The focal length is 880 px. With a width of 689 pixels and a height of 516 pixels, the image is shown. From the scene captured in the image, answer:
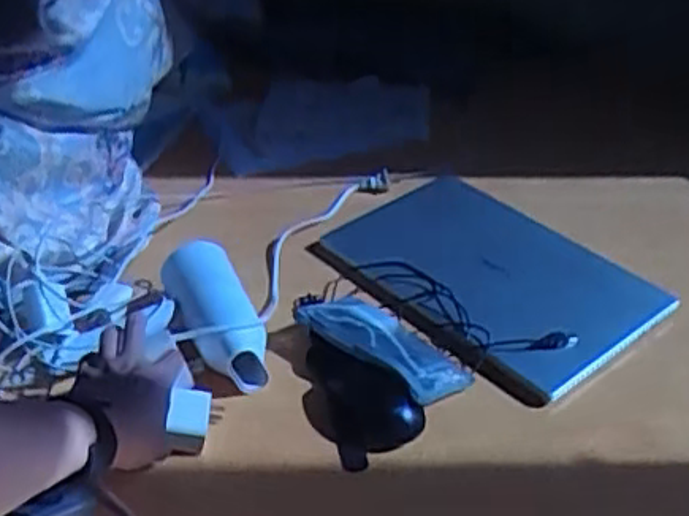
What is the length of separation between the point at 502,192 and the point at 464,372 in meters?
0.485

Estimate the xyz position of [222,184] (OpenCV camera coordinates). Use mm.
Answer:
(-182, -110, 1316)

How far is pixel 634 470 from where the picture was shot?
2.672 ft

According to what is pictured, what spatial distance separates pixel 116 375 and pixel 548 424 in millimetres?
425

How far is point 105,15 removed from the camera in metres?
1.062

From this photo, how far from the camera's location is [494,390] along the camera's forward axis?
0.913 metres

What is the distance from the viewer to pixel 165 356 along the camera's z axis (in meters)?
0.880

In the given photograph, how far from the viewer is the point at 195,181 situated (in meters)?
1.286

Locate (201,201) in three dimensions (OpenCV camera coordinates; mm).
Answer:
(-205, -81, 1271)

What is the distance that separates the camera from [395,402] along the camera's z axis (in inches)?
33.84

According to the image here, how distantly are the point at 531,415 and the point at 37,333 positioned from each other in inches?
20.42

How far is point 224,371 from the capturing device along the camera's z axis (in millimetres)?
899

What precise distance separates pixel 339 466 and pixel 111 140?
0.564m

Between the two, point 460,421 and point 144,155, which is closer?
point 460,421

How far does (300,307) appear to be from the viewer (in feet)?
3.273

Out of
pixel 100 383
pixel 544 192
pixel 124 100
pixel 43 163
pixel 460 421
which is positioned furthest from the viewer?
pixel 544 192

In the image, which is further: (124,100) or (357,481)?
(124,100)

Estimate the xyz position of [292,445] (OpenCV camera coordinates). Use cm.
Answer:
(-5.0, 18.1, 85.3)

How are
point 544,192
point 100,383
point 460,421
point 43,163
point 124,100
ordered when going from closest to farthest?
1. point 100,383
2. point 460,421
3. point 43,163
4. point 124,100
5. point 544,192

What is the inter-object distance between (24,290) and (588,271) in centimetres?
65.8

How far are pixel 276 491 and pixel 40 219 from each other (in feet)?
1.461

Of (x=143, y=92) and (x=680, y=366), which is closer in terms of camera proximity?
(x=680, y=366)

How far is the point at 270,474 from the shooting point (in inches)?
31.67
